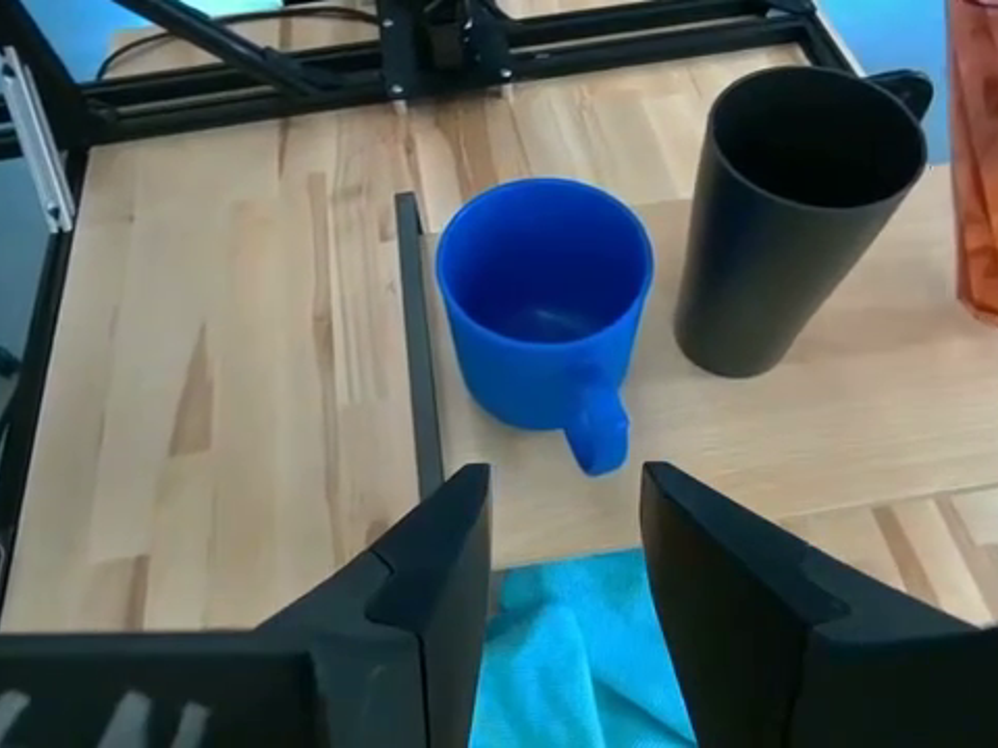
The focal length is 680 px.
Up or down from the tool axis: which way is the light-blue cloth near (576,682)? Down.
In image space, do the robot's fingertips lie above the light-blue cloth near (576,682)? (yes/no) Yes.
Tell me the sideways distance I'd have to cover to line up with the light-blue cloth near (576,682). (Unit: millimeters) Right: 26 millimeters.
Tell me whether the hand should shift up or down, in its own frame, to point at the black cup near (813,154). Up.
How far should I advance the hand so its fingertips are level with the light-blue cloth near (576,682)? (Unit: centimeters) 19.2 centimeters.
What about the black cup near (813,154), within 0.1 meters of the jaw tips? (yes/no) No.
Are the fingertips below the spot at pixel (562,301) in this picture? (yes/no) Yes.
